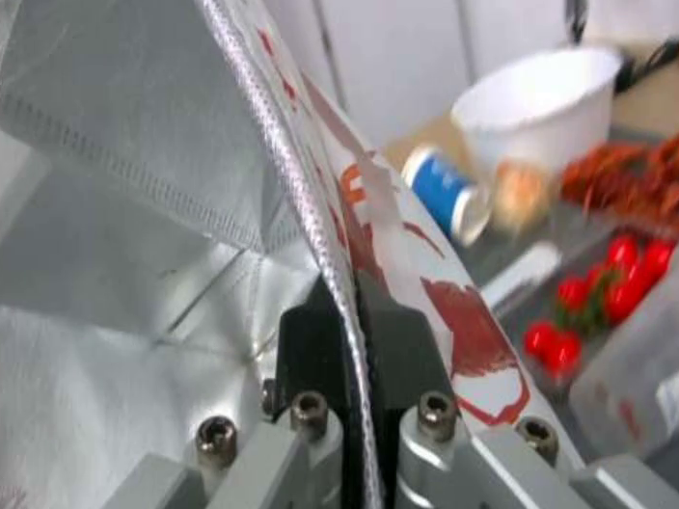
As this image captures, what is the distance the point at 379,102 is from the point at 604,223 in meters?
0.904

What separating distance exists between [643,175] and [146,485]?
592mm

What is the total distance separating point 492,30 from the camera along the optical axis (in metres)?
1.380

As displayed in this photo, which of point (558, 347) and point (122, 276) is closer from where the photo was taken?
point (122, 276)

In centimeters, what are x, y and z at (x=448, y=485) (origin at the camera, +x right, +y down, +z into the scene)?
(2.0, 3.1, 8.5)

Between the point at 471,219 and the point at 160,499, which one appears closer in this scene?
the point at 160,499

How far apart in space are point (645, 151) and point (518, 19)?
831 millimetres

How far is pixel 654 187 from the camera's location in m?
0.512

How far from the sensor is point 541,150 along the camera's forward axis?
61.5 cm

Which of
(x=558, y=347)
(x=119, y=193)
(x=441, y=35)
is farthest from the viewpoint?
(x=441, y=35)

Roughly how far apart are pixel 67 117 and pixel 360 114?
3.937 ft

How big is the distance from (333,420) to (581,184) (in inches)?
22.42

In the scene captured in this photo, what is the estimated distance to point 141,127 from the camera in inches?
8.31

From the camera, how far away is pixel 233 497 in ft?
0.226

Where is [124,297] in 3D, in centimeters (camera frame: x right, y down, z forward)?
(-12.0, 1.8, 25.2)

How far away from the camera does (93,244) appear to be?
0.235 meters

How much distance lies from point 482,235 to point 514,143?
10.4 cm

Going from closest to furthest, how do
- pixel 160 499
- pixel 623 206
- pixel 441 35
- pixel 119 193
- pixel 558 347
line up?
pixel 160 499, pixel 119 193, pixel 558 347, pixel 623 206, pixel 441 35

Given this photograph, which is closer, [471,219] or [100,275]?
[100,275]

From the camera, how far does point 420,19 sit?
1.300 metres

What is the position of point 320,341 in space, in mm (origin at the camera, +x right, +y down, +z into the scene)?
(-5, 16, 110)

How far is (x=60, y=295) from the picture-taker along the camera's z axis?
0.786 ft

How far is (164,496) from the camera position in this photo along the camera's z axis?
0.235 feet
